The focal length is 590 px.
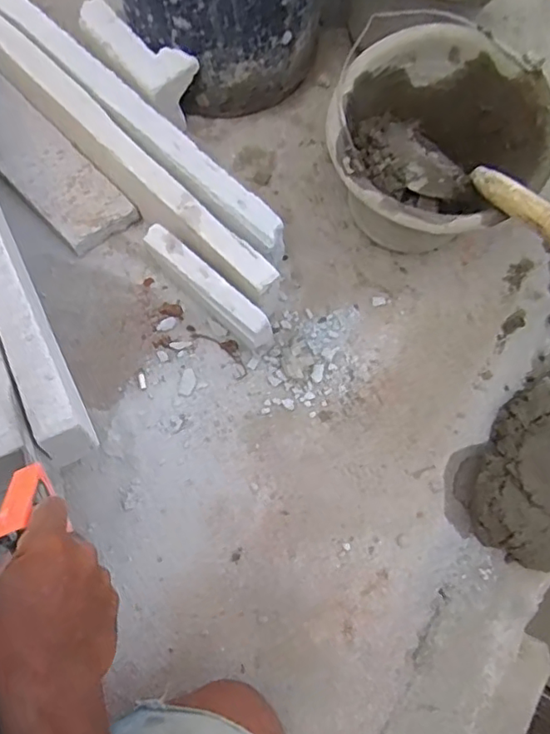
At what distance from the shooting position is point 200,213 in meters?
0.727

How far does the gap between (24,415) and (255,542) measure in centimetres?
30.7

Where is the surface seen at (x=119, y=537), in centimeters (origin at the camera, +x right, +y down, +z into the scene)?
(-18.5, 20.3, 66.3)

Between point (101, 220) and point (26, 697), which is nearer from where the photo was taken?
point (26, 697)

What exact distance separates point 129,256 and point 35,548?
21.22 inches

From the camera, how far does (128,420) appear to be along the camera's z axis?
71.6 cm

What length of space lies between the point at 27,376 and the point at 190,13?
0.497 m

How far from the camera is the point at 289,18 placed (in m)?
0.802

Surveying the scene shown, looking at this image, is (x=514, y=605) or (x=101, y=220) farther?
(x=101, y=220)

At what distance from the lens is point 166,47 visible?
0.808 metres

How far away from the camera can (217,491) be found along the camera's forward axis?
0.698 metres

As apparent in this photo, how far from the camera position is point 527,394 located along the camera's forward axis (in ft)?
2.398

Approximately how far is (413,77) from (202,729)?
768mm

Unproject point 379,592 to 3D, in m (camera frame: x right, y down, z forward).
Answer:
(0.123, 0.268, 0.670)

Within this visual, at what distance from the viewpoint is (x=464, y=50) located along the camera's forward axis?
2.477 ft

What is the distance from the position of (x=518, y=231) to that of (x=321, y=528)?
0.499m

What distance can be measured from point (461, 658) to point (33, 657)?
508mm

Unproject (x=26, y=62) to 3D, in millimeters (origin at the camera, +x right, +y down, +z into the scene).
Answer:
(-323, -386, 796)

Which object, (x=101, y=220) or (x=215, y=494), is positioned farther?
(x=101, y=220)

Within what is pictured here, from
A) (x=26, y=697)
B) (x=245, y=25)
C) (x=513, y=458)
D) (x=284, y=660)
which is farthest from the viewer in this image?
(x=245, y=25)

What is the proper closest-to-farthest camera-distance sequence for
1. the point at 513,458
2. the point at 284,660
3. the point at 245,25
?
the point at 284,660, the point at 513,458, the point at 245,25

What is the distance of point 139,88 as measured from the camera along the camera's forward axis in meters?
0.811

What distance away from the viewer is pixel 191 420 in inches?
28.62
